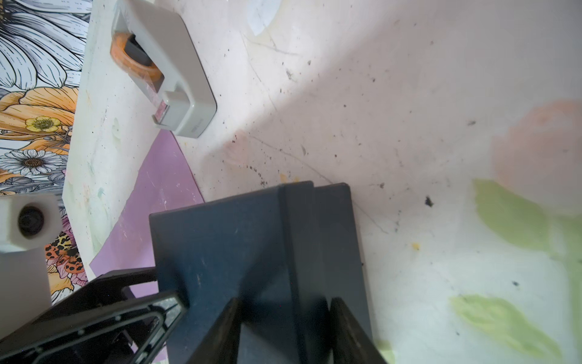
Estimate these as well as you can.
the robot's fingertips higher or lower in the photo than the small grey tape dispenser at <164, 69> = lower
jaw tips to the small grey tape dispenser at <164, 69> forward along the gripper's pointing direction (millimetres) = 149
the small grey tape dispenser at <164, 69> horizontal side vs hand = left
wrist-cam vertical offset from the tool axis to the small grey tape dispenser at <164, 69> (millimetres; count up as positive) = 98
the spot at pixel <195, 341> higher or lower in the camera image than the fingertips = lower
